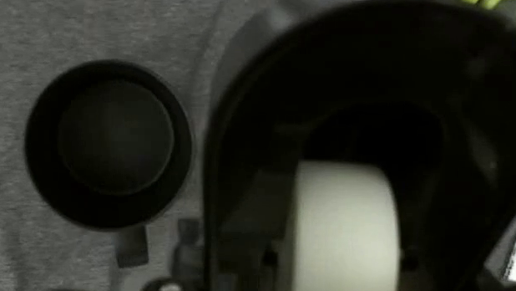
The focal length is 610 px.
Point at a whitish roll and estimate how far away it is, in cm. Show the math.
Position in the image: (337, 259)
Endpoints: (291, 253), (399, 265)
Apparent span = sqrt((399 - 291)^2 + (265 - 253)^2) = 109 px
Real span: about 2.1 cm
Depth = focal length * real span / apparent span = 610 * 2.1 / 109 = 11.8 cm
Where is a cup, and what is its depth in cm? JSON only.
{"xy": [113, 139], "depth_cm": 38.0}
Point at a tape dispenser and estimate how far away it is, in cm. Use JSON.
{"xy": [380, 97], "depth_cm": 10.4}
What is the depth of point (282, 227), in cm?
12.4
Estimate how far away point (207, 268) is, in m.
0.129
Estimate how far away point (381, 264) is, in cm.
11.7
